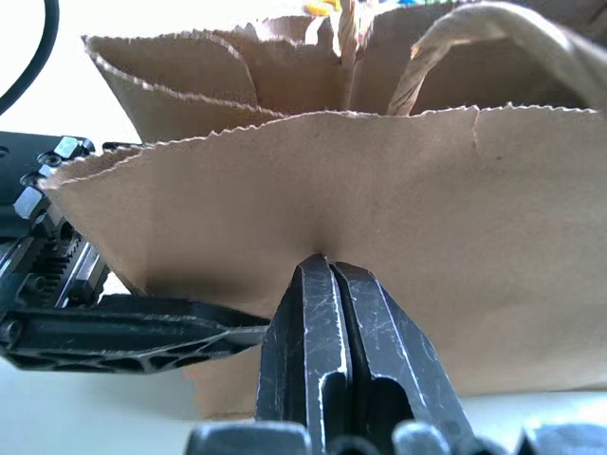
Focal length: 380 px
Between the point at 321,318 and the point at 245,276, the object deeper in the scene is the point at 245,276.
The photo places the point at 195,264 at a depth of 0.103m.
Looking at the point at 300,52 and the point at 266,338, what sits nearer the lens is the point at 266,338.
